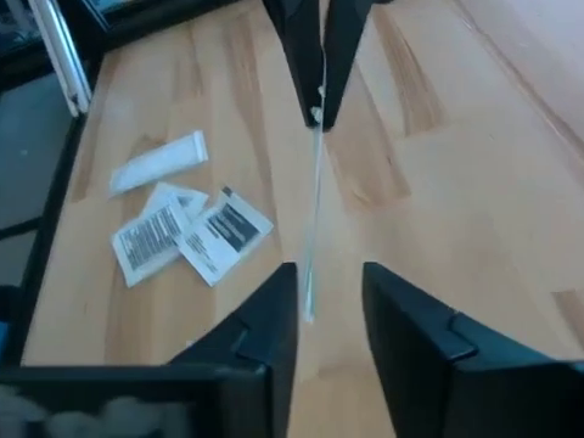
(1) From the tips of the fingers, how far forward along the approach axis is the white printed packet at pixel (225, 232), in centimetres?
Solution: 15.1 cm.
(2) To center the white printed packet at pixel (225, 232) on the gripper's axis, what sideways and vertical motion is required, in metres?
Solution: Left 0.061 m / down 0.050 m.
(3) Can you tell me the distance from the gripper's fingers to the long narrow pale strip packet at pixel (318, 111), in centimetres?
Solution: 6.4 cm.
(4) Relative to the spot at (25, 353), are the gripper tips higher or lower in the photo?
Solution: Higher.
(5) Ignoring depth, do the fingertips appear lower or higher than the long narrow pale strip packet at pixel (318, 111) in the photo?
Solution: Lower.
